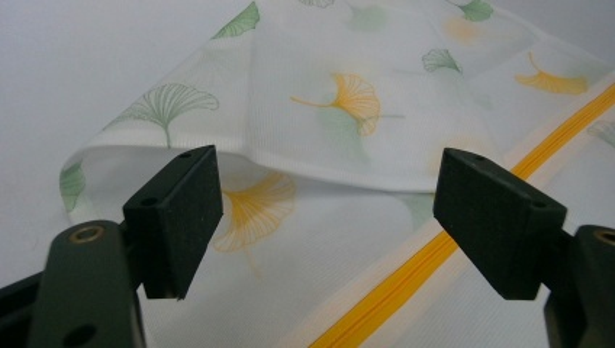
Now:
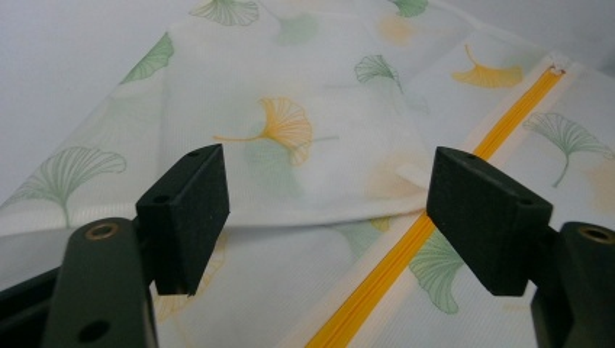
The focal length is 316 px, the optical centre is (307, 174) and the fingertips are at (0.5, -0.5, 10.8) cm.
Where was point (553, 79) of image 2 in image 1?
out of view
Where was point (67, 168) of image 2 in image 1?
[167, 100]
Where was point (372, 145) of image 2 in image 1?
[437, 128]
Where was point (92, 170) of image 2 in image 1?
[189, 104]
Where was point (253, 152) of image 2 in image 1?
[324, 118]
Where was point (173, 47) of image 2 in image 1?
[259, 14]
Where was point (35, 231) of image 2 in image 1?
[140, 146]
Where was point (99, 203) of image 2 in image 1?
[195, 132]
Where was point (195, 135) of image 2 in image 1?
[275, 93]
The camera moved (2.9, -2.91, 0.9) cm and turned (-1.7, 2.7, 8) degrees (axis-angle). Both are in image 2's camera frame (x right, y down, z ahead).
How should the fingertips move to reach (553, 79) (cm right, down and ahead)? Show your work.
Same point in image 1: out of view, so can't triangulate
Depth ~ 24.8 cm
Right of the camera ~ 19.5 cm
Down from the camera ~ -7.6 cm
Offset = (right, down, depth) - fingertips = (19.5, -7.6, 24.8) - (0.5, -0.5, 10.8) = (19.0, -7.1, 14.0) cm
Is that point where the fingertips would close? no
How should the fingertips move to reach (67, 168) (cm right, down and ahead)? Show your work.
Same point in image 1: (167, 100)
Lens distortion: small
Without the rotation = (167, 100) rotated by (1.7, -2.7, -8) degrees = (138, 110)
Shift in x = 138 - 67 = 71 px
Pixels from centre = 138 - 307 = -169 px
Depth = (focal length * move right - pixels from centre * move ahead) / shift = (316 * 2.9 - (-169) * 0.9) / 71 = (916.4 - (-152.1)) / 71 = 1068.5 / 71 = 15.0 cm
Right of the camera = (x - centre x) * depth / focal length = (67 - 307) * 15.0 / 316 = -11.4 cm
Down from the camera = (y - centre y) * depth / focal length = (168 - 174) * 15.0 / 316 = -0.3 cm
Offset = (right, down, depth) - fingertips = (-11.4, -0.3, 15.0) - (0.5, -0.5, 10.8) = (-11.9, 0.2, 4.2) cm
Is that point where the fingertips would close? no
